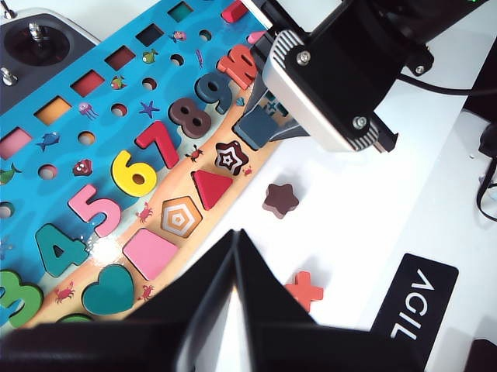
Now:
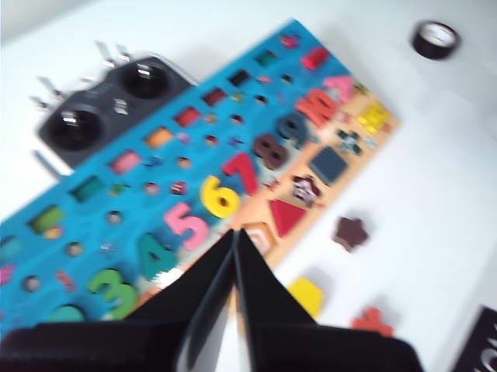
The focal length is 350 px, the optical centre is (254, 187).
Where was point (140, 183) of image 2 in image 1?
[34, 166]
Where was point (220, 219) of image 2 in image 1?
[135, 198]
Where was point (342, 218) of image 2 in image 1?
[270, 185]
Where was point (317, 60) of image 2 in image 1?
[236, 12]
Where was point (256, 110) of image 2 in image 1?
[171, 71]
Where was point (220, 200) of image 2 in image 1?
[135, 177]
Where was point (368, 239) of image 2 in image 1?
[297, 204]
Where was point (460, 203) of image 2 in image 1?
[386, 158]
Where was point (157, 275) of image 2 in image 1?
[65, 270]
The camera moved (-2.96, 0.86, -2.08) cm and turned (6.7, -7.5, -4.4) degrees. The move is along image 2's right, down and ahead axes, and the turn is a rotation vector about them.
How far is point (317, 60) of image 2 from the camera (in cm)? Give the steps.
In image 1: (236, 12)
Lens distortion: small
Corrected for the turn = (236, 12) rotated by (-6.7, 7.5, 4.4) degrees = (293, 61)
Shift in x = 293 − 317 = -24 px
Pixels from centre = 293 − 254 = 39 px
Depth = (focal length × move right − pixels from centre × move ahead) ÷ shift = (350 × (-2.96) − 39 × (-2.08)) ÷ (-24) = (-1036 − (-81.12)) ÷ (-24) = -954.88 ÷ (-24) = 39.8 cm
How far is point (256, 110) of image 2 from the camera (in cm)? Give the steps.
In image 1: (171, 71)
Lens distortion: small
Corrected for the turn = (171, 71) rotated by (-6.7, 7.5, 4.4) degrees = (227, 113)
Shift in x = 227 − 256 = -29 px
Pixels from centre = 227 − 254 = -27 px
Depth = (focal length × move right − pixels from centre × move ahead) ÷ shift = (350 × (-2.96) − (-27) × (-2.08)) ÷ (-29) = (-1036 − 56.16) ÷ (-29) = -1092.16 ÷ (-29) = 37.7 cm
